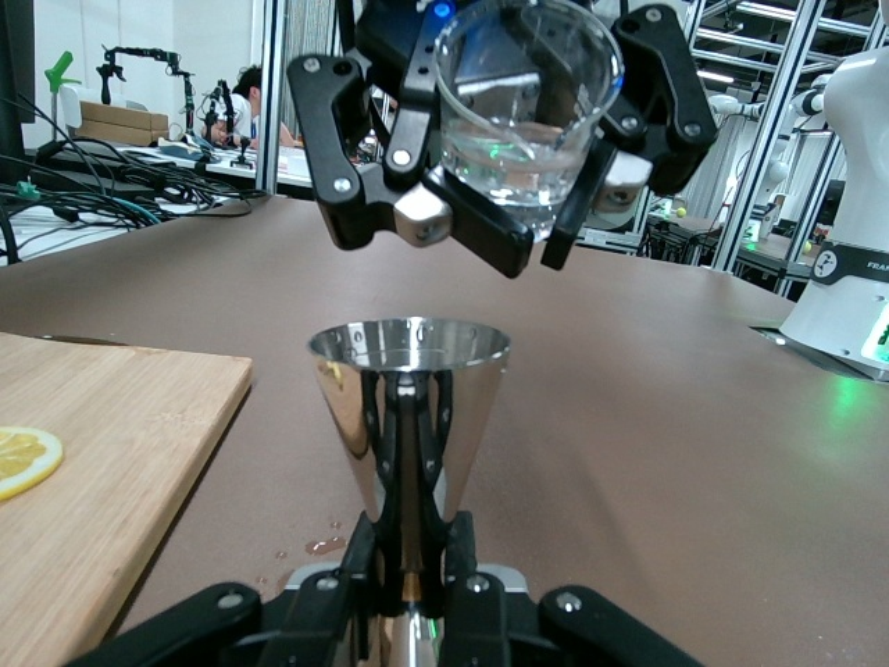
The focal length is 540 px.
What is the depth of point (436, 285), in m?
0.753
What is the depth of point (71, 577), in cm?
18.6
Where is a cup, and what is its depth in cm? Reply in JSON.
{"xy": [529, 68], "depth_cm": 18.7}
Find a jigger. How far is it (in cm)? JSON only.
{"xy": [409, 382], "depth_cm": 11.1}
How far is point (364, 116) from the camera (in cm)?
21.4
